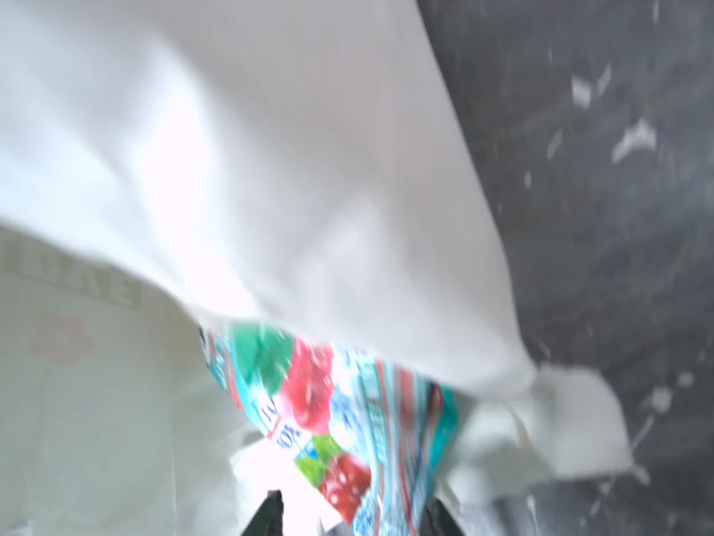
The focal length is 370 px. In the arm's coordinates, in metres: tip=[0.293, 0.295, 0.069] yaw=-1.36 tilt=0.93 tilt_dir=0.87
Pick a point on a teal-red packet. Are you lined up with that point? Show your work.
Teal-red packet: at (362, 421)
Going straight down, the gripper lands at: (398, 492)
Gap right in the image ≈ -0.008 m
Gap up in the image ≈ 0.020 m
Image right, in the arm's axes = (cos(yaw), sin(yaw)) = (cos(-1.36), sin(-1.36)) = (0.209, -0.978)
Image up, in the arm's axes = (-sin(yaw), cos(yaw)) = (0.978, 0.209)
Move = gap right · image right + gap up · image up = -0.008 · (0.209, -0.978) + 0.020 · (0.978, 0.209) = (0.018, 0.012) m
New position = tip + move = (0.293, 0.295) + (0.018, 0.012) = (0.311, 0.307) m
Length of the move = √(0.018² + 0.012²) = 0.022 m
Lined up (within 0.02 m)? 0.022 ≥ 0.02, so no
